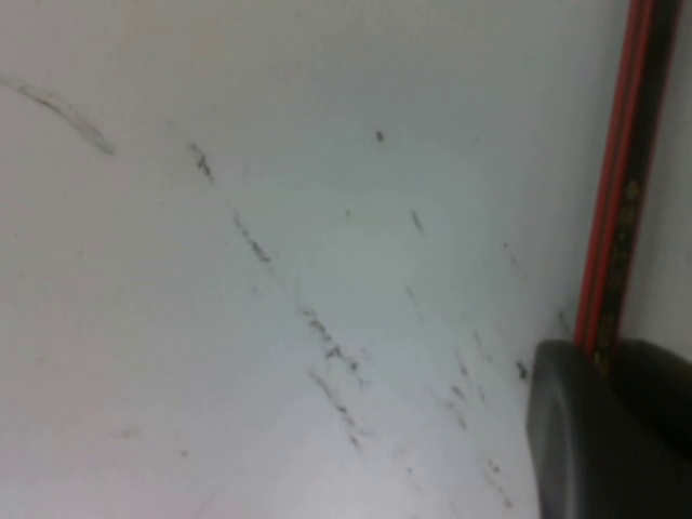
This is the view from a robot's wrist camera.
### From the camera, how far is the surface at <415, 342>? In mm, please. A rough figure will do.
129 mm

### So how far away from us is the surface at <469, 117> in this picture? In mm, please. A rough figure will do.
117 mm

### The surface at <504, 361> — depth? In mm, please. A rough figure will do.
129 mm

